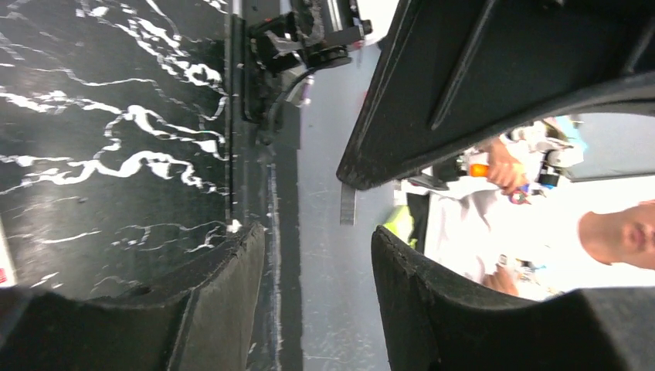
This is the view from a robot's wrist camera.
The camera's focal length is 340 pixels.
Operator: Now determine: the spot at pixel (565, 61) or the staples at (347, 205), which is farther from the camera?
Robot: staples at (347, 205)
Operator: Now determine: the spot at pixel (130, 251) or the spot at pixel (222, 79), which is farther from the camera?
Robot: spot at pixel (222, 79)
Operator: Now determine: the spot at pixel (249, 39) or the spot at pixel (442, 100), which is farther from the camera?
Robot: spot at pixel (249, 39)
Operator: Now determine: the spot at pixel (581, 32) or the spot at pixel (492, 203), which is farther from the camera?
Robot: spot at pixel (492, 203)
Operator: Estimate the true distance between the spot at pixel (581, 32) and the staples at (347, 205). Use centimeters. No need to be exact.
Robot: 9
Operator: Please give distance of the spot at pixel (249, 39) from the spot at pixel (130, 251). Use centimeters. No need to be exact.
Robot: 28
